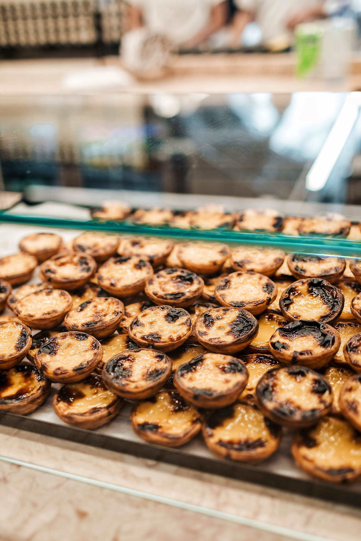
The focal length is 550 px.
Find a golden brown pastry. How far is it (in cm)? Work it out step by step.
Position in the image: (241, 433)
Opposite edges: (203, 425), (280, 441)
Span in the image = sqrt((280 - 203)^2 + (441 - 425)^2) = 79 px
Physical span: about 7.4 cm
Depth = focal length * physical span / span in the image = 550 * 7.4 / 79 = 51.5 cm
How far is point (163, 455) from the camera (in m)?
0.529
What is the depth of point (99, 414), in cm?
53.9
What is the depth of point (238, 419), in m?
0.529
